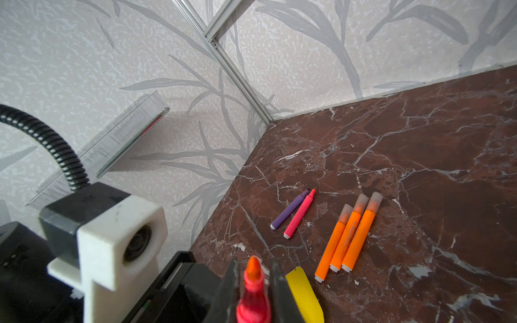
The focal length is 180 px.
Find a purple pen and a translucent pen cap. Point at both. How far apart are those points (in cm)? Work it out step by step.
Purple pen: pixel (299, 200), depth: about 41.6 cm
Translucent pen cap: pixel (376, 199), depth: about 30.8 cm
Difference across the image: about 10.5 cm
Depth difference = 41.6 - 30.8 = 10.8 cm
Total distance = sqrt(difference across the image^2 + depth difference^2) = sqrt(10.5^2 + 10.8^2) = 15.1 cm
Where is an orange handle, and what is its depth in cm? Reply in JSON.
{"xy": [322, 270], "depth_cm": 29.3}
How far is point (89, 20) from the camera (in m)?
0.495
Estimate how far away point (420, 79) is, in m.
0.427
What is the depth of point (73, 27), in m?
0.477
